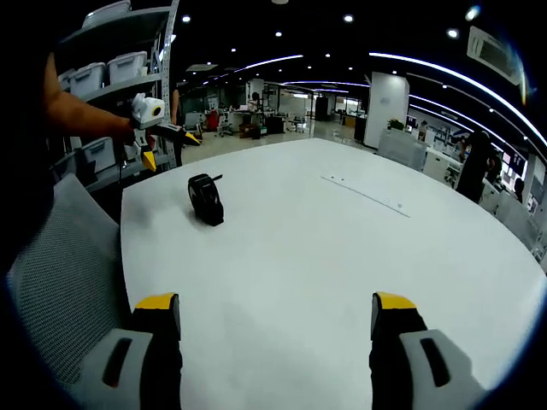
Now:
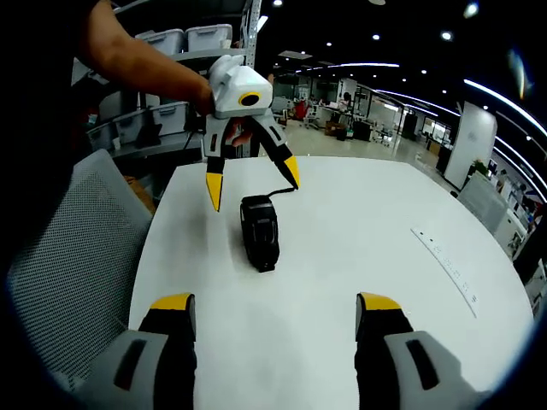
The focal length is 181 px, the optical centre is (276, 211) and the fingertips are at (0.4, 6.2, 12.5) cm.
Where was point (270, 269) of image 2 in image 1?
[220, 222]
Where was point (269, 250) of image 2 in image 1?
[216, 208]
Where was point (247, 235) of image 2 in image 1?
[198, 202]
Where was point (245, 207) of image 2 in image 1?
[192, 182]
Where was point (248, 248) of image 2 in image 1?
[200, 211]
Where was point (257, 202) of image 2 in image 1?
[199, 177]
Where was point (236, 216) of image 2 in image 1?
[184, 202]
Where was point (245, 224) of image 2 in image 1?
[195, 195]
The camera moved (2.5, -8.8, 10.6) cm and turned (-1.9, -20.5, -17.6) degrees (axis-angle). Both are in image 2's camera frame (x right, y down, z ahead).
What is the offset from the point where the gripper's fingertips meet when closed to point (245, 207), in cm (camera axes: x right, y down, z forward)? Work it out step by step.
In image 1: (192, 182)
Lens distortion: too large to triangulate
Estimated depth ≈ 24.3 cm
Right of the camera = (x - centre x) * depth / focal length = (245 - 276) * 24.3 / 181 = -4.2 cm
Down from the camera = (y - centre y) * depth / focal length = (207 - 211) * 24.3 / 181 = -0.5 cm
From the fingertips = (right, down, depth) - fingertips = (-4.2, -0.5, 24.3) - (0.4, 6.2, 12.5) = (-4.6, -6.7, 11.8) cm
Would closing now pinch that exact spot? no
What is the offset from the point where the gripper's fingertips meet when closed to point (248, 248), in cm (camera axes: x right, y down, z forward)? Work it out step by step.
In image 1: (200, 211)
Lens distortion: small
Without the rotation = (200, 211) rotated by (1.9, 20.5, 17.6) degrees = (272, 193)
Parallax in y = 193 - 248 = -55 px
Pixels from centre = 193 - 211 = -18 px
Depth = (focal length * move down - pixels from centre * move ahead) / parallax = (181 * (-8.8) - (-18) * 10.6) / (-55) = (-1592.8 - (-190.8)) / (-55) = -1402 / (-55) = 25.5 cm
Right of the camera ≈ -4.1 cm
Down from the camera ≈ 5.3 cm
From the fingertips = (right, down, depth) - fingertips = (-4.1, 5.3, 25.5) - (0.4, 6.2, 12.5) = (-4.5, -0.9, 13.0) cm
Would closing now pinch that exact spot? no
